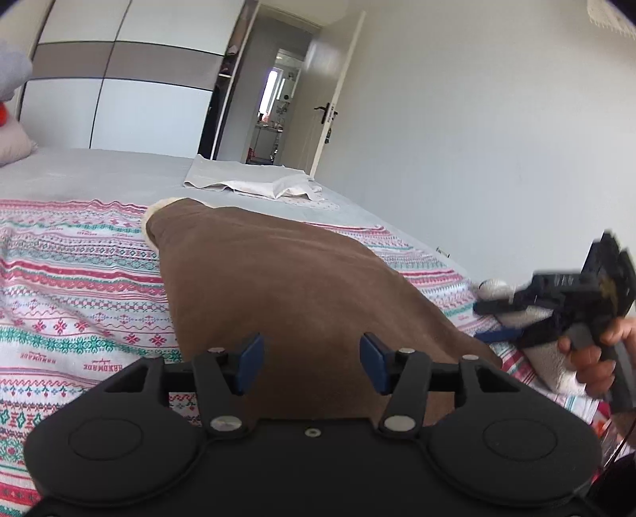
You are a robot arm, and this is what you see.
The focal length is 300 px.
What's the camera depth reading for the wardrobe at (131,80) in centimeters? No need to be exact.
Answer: 142
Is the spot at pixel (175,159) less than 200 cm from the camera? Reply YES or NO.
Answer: YES
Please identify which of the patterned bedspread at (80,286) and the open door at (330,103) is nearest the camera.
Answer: patterned bedspread
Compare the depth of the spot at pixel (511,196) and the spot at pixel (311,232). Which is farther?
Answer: spot at pixel (511,196)
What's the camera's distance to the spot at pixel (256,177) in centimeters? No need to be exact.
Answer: 111
